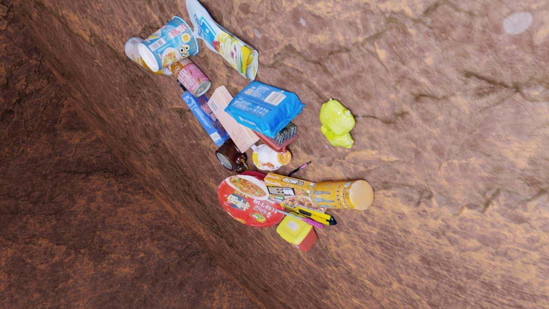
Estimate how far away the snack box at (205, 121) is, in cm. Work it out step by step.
Opposite edges: (186, 91), (223, 142)
Physical size parallel to the image plane ≈ 16.6 cm
Size in the image = √((223 − 186)² + (142 − 91)²) = 63 px
Focal length ≈ 390 px
Depth = focal length × physical size ÷ size in the image = 390 × 16.6 ÷ 63 = 102.8 cm
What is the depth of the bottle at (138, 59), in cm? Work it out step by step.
Opposite edges: (134, 36), (167, 75)
Physical size parallel to the image plane ≈ 13.9 cm
Size in the image = √((167 − 134)² + (75 − 36)²) = 51 px
Depth = focal length × physical size ÷ size in the image = 390 × 13.9 ÷ 51 = 106.3 cm
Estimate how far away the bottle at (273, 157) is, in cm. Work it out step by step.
Opposite edges: (252, 157), (291, 157)
Physical size parallel to the image plane ≈ 9.0 cm
Size in the image = 291 − 252 = 39 px
Depth = focal length × physical size ÷ size in the image = 390 × 9.0 ÷ 39 = 90.0 cm
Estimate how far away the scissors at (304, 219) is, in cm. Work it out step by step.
Opposite edges: (276, 209), (323, 228)
Physical size parallel to the image plane ≈ 12.9 cm
Size in the image = √((323 − 276)² + (228 − 209)²) = 51 px
Depth = focal length × physical size ÷ size in the image = 390 × 12.9 ÷ 51 = 98.6 cm
